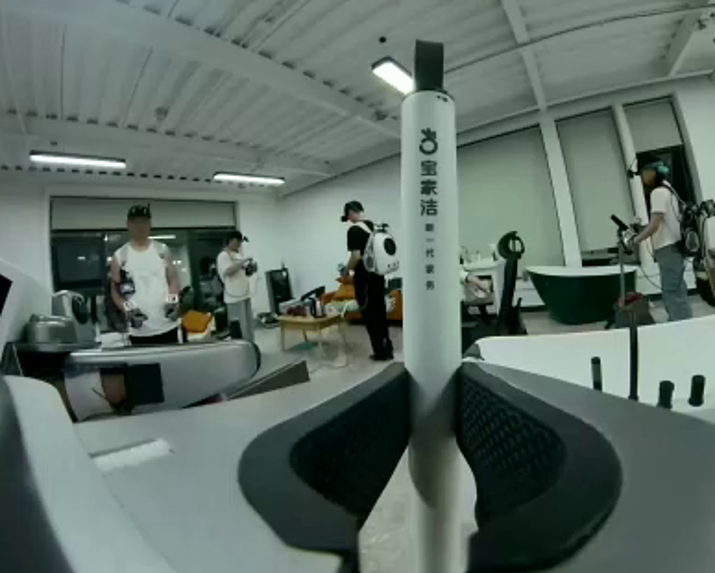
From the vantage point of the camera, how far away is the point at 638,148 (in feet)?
6.14

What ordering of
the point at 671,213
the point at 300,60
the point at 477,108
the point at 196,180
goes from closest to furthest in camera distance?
1. the point at 671,213
2. the point at 300,60
3. the point at 477,108
4. the point at 196,180

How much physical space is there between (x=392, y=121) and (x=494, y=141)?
1429mm

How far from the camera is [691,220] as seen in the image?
3.044ft

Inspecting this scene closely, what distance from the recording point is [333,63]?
194.5 centimetres

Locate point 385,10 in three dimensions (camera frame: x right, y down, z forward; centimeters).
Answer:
(6.7, -185.2, 132.3)

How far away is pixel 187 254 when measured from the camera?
4985mm

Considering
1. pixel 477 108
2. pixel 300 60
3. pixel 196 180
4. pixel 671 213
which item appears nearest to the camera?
pixel 671 213

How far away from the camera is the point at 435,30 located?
1495 millimetres

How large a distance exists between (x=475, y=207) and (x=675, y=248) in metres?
2.60

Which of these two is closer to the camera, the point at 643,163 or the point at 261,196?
the point at 643,163

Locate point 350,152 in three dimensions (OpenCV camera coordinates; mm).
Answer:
(-193, -2106, 4154)

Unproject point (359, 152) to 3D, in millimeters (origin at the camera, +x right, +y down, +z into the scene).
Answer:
(-44, -2125, 4170)

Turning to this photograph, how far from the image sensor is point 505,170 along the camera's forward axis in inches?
120.07

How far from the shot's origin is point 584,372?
0.97m

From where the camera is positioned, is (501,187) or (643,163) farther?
(501,187)

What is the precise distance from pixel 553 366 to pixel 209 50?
284.1 centimetres

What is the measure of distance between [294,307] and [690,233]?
4.01m

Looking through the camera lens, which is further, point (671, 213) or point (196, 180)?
point (196, 180)

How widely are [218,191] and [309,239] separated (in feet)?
6.46

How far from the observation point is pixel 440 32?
1.51 meters

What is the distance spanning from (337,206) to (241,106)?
2.63 metres

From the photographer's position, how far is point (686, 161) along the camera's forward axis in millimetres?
1510
